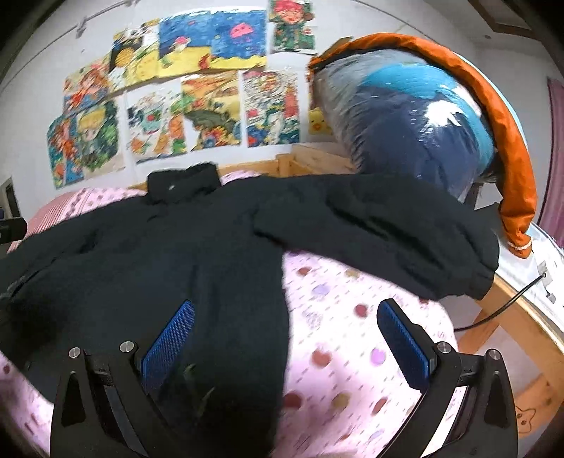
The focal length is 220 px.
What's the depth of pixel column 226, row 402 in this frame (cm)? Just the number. 13.0
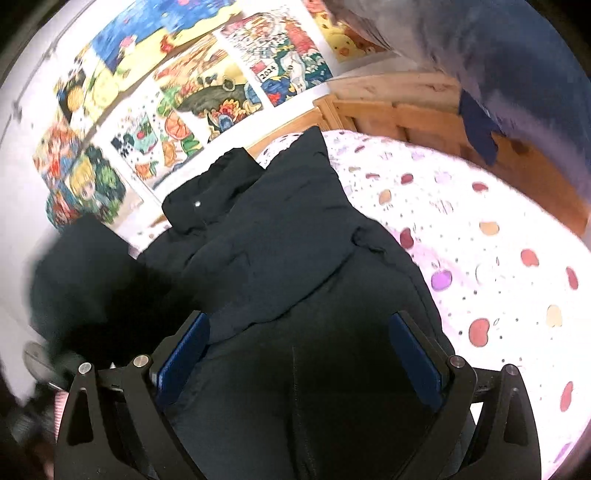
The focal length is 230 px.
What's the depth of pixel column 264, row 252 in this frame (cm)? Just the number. 25.1
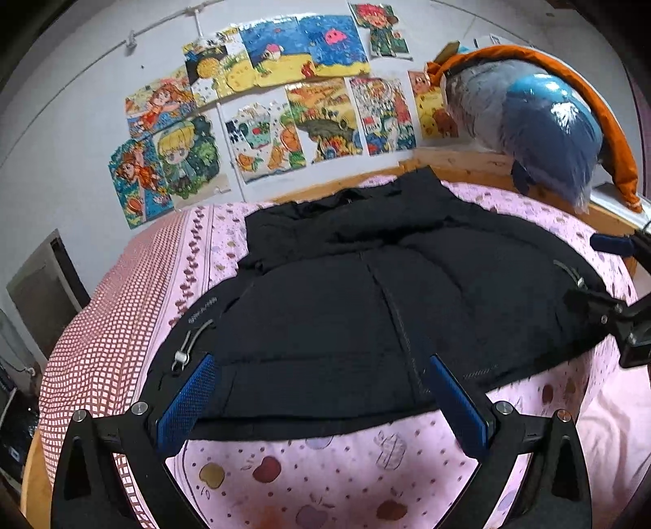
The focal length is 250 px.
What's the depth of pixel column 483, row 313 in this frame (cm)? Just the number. 15.6
